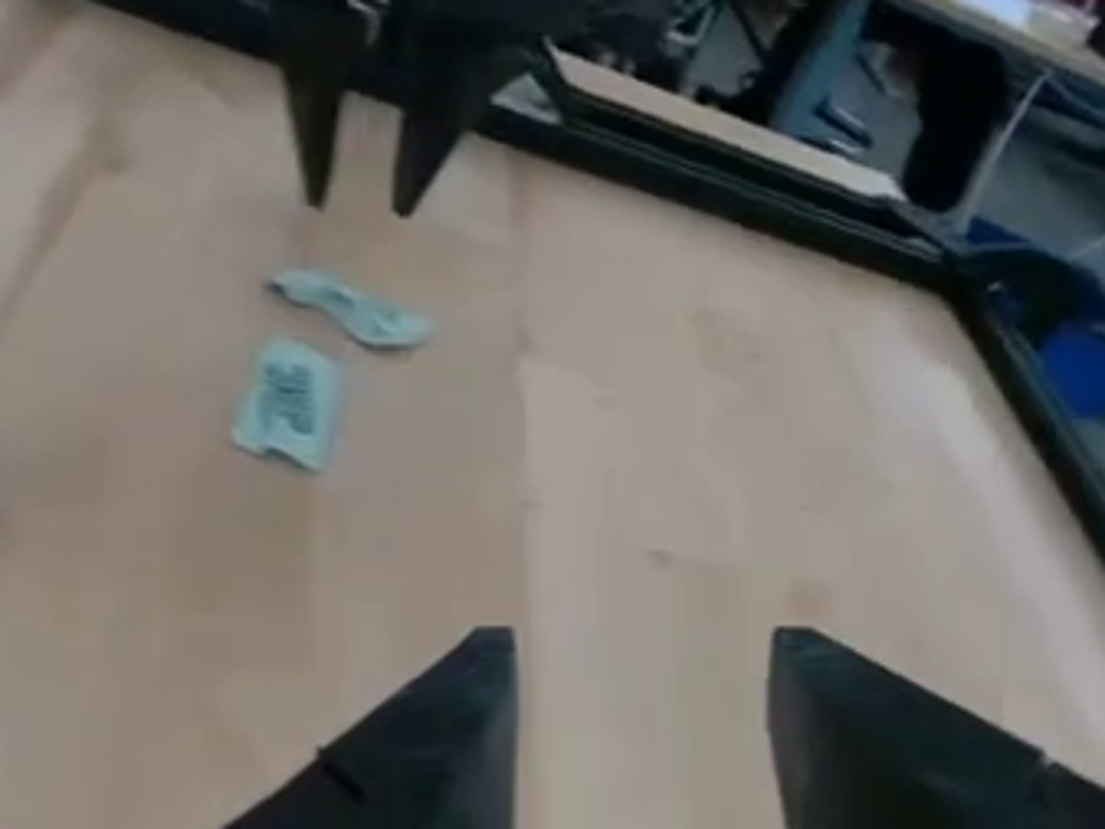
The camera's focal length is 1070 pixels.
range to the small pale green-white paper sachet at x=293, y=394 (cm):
37.8
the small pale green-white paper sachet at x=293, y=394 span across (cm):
3.1
